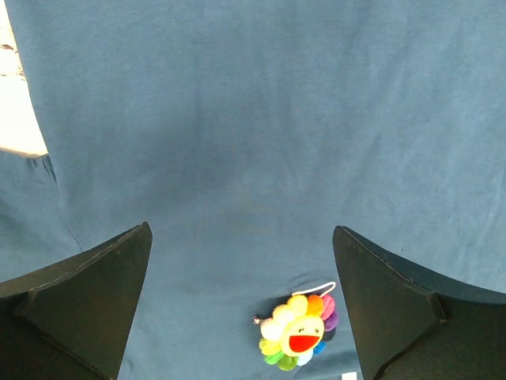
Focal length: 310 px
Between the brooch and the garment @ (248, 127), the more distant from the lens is the brooch.
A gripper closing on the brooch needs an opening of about 0.069 m.
